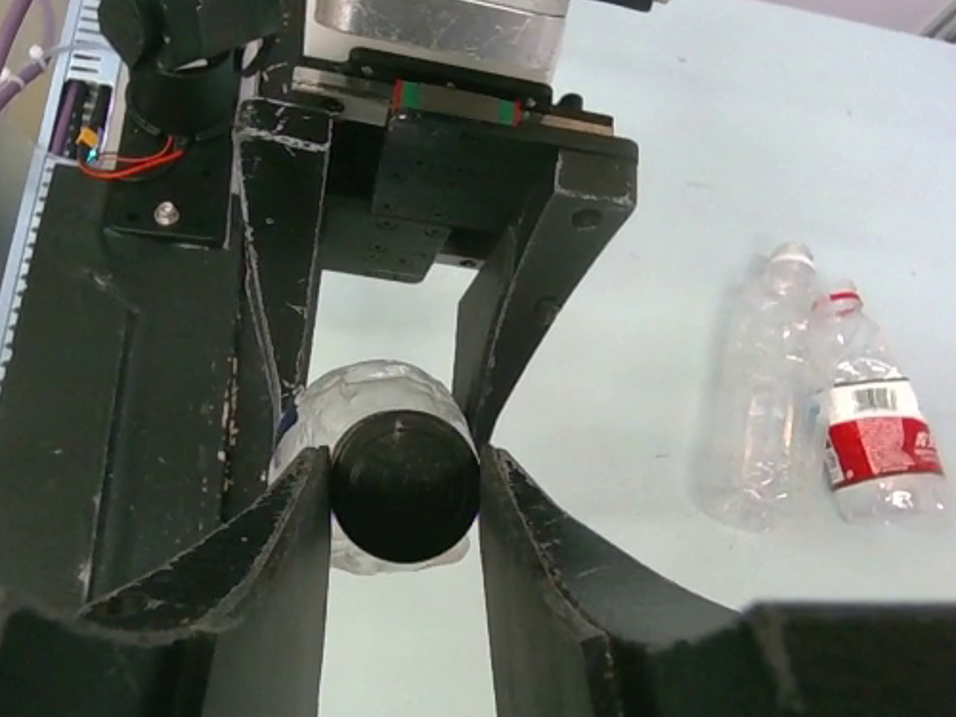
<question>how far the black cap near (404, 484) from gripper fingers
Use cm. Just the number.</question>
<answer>1.1</answer>
